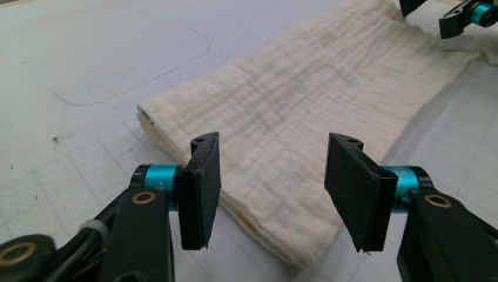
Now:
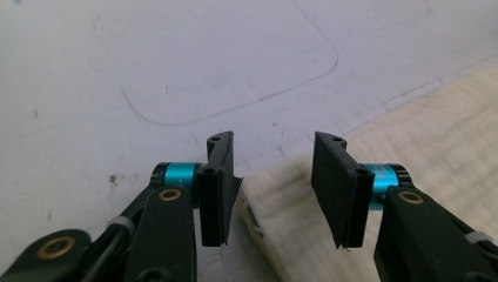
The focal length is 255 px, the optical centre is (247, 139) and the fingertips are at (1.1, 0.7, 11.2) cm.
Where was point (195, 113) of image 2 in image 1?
[110, 94]
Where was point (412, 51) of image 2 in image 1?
[264, 31]
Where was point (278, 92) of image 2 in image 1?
[169, 71]
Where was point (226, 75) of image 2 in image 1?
[130, 70]
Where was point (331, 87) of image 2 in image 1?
[207, 61]
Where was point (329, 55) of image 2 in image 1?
[204, 44]
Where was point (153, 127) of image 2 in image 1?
[80, 107]
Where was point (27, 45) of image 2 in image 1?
out of view
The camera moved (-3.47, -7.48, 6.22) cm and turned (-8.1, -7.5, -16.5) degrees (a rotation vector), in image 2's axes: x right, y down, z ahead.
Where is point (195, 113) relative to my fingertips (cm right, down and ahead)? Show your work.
Match in image 1: (110, 94)
Lens distortion: small
Without the rotation = (110, 94) rotated by (8.1, 7.5, 16.5) degrees = (168, 27)
Disparity in y = 27 - 113 = -86 px
Pixels from centre = 27 - 139 = -112 px
Depth = (focal length * move down - pixels from centre * move ahead) / disparity = (255 * (-7.48) - (-112) * 6.22) / (-86) = (-1907.4 - (-696.64)) / (-86) = -1210.76 / (-86) = 14.1 cm
Right of the camera = (x - centre x) * depth / focal length = (195 - 247) * 14.1 / 255 = -2.9 cm
Down from the camera = (y - centre y) * depth / focal length = (113 - 139) * 14.1 / 255 = -1.4 cm
From the fingertips = (right, down, depth) - fingertips = (-2.9, -1.4, 14.1) - (1.1, 0.7, 11.2) = (-4.0, -2.1, 2.9) cm
Would closing now pinch that exact spot? no
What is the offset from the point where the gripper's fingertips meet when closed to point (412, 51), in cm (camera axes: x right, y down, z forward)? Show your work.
Match in image 1: (264, 31)
Lens distortion: small
Without the rotation = (264, 31) rotated by (8.1, 7.5, 16.5) degrees = (339, -2)
Disparity in x = 339 - 412 = -73 px
Pixels from centre = 339 - 247 = 92 px
Depth = (focal length * move right - pixels from centre * move ahead) / disparity = (255 * (-3.47) - 92 * 6.22) / (-73) = (-884.85 - 572.24) / (-73) = -1457.09 / (-73) = 20.0 cm
Right of the camera ~ 13.1 cm
Down from the camera ~ -7.1 cm
From the fingertips = (right, down, depth) - fingertips = (13.1, -7.1, 20.0) - (1.1, 0.7, 11.2) = (12.0, -7.8, 8.8) cm
Would closing now pinch that exact spot? no
